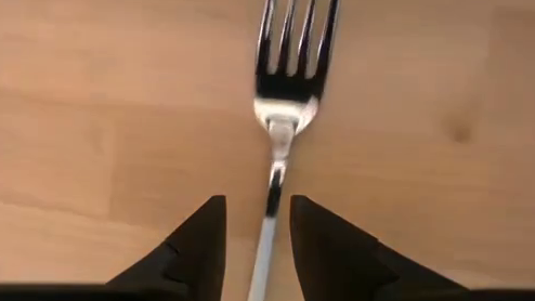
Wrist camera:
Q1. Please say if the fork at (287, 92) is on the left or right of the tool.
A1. right

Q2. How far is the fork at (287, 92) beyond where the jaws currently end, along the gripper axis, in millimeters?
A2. 28 millimeters

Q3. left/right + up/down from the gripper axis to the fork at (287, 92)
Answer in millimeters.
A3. 10 millimeters to the right, 31 millimeters up

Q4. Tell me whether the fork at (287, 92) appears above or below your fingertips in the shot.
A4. above

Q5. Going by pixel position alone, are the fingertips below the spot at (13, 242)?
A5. no

